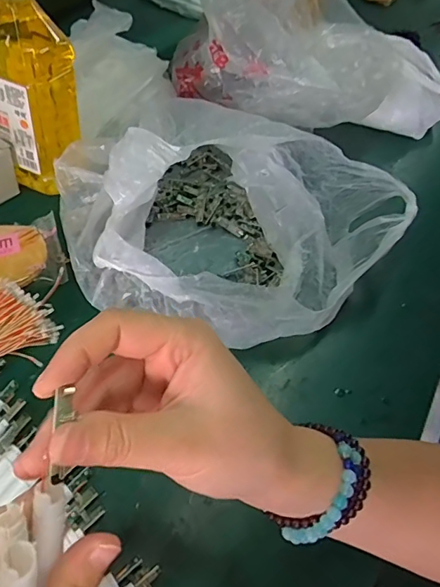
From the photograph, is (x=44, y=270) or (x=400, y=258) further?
(x=400, y=258)

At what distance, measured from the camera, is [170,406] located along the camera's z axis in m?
0.194

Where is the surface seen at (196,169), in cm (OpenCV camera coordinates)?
(-3.0, -15.6, 58.9)

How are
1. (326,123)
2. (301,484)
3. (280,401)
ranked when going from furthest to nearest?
(326,123)
(280,401)
(301,484)

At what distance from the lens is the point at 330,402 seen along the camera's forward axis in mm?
417

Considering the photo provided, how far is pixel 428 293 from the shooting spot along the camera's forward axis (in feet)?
1.681

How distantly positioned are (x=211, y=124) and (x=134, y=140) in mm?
103

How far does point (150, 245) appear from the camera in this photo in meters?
0.504

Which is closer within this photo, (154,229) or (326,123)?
(154,229)

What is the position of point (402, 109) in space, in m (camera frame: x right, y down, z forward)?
(0.259, -0.263, 0.682)

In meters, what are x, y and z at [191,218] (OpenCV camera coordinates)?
(-0.033, -0.086, 0.536)

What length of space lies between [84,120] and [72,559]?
0.509m

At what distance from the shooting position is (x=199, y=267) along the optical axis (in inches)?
19.32

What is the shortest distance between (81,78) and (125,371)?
0.513 meters

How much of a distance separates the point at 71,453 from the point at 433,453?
22.9 cm

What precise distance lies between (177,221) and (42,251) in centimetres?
15.1

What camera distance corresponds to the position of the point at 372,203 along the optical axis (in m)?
0.523

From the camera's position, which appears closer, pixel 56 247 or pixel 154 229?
pixel 56 247

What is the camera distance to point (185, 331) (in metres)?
0.198

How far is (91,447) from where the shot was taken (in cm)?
17.1

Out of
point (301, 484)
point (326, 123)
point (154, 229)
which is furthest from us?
point (326, 123)

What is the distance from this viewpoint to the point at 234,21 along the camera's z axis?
559 millimetres

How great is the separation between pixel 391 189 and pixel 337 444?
349 millimetres
